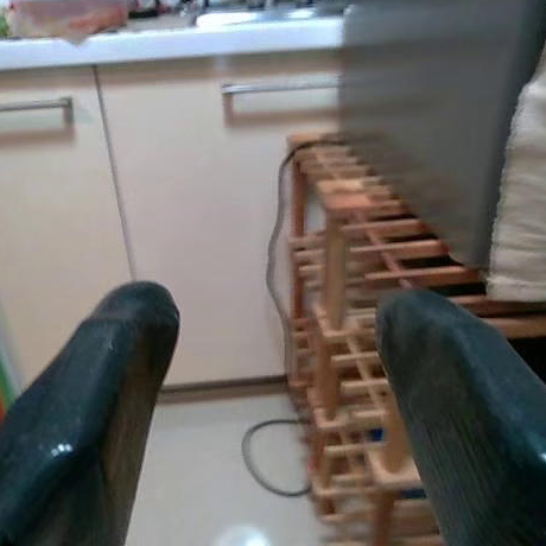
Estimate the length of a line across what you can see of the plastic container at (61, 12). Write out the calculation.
Actual size ≈ 17.8 cm
Opposite edges: (12, 15), (127, 10)
Size in pixels = √((127 − 12)² + (15 − 10)²) = 115 px
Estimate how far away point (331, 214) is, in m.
0.562
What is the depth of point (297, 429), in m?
1.041
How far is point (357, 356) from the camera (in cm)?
62.2
